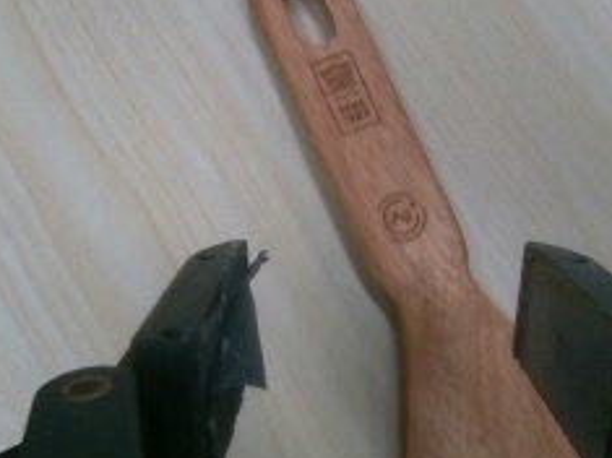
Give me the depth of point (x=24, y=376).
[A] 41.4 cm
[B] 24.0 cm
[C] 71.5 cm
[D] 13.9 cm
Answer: D
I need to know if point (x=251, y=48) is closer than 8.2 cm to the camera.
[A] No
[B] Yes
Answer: A
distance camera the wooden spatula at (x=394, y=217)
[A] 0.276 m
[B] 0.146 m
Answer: B
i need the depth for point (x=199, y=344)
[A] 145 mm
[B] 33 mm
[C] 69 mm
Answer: C
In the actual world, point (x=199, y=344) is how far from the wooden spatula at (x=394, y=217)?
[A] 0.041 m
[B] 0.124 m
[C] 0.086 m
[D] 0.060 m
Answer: C
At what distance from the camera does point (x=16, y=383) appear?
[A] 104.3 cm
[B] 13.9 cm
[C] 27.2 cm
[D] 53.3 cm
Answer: B
